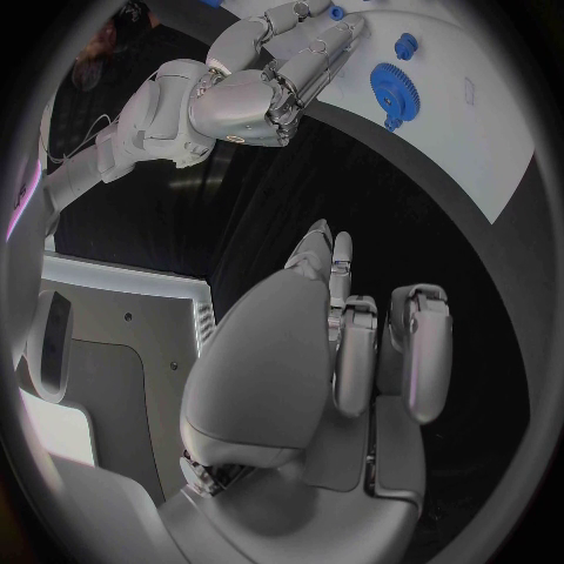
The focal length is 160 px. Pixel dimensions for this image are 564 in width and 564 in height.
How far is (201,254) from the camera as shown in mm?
1403

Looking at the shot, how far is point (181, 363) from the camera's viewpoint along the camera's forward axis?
108.7cm

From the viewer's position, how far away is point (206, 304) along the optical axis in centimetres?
155.3

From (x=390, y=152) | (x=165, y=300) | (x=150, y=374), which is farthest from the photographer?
(x=165, y=300)

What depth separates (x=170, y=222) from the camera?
3.294ft

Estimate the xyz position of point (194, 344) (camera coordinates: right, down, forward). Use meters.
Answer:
(-0.822, 0.455, 1.264)

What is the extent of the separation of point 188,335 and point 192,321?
0.424 feet

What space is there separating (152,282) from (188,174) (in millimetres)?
905

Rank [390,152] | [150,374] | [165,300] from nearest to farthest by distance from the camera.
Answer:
[390,152], [150,374], [165,300]

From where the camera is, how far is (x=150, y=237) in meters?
0.995

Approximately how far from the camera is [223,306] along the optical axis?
4.329 feet

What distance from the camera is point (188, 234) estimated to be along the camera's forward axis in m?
1.166

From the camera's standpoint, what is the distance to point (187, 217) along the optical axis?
3.453ft

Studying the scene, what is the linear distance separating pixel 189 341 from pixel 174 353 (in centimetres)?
17.8

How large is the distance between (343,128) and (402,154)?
0.564ft

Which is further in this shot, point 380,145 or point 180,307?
point 180,307

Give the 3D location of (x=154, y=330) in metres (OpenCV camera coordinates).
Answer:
(-1.076, 0.320, 1.025)

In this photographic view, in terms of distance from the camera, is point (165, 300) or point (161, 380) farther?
point (165, 300)

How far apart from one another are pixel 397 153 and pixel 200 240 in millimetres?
1434

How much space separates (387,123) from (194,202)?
1.202 metres

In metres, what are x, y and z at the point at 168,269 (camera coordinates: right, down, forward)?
(-1.158, -0.102, 1.330)

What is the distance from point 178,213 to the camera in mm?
984
